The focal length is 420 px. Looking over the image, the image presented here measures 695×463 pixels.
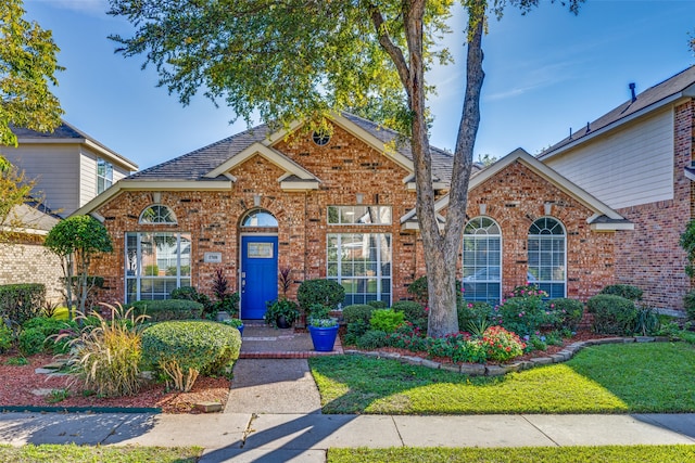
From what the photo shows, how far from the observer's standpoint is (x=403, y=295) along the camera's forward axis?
11.3 metres

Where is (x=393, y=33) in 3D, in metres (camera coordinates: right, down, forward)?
(1.06, -4.58, 9.77)

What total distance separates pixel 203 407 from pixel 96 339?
6.20 ft

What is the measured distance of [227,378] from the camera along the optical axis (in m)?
6.64

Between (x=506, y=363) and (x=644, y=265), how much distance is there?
962 centimetres

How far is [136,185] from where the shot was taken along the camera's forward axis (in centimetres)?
1083

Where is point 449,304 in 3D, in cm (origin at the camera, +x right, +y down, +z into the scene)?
(201, 144, 838)

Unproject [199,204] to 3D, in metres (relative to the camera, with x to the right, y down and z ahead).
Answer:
(-3.88, -0.71, 11.11)

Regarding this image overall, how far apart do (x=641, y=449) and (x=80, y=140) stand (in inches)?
716

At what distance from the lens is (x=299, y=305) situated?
35.1 feet

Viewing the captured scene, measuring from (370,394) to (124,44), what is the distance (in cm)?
760

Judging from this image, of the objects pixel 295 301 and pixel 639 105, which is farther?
pixel 639 105

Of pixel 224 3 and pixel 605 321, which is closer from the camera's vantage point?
pixel 224 3

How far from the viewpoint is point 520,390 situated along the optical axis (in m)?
6.10

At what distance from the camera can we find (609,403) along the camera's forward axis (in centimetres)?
565

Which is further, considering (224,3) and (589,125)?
(589,125)

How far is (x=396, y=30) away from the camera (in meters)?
9.71

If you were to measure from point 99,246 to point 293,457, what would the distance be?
7.74 metres

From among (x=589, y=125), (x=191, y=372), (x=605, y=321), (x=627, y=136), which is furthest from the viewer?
(x=589, y=125)

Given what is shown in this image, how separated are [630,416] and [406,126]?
596 centimetres

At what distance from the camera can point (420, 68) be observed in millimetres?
8461

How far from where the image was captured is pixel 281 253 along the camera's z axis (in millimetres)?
11062

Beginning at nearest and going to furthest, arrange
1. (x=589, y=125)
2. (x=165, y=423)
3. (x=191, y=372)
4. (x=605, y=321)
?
1. (x=165, y=423)
2. (x=191, y=372)
3. (x=605, y=321)
4. (x=589, y=125)
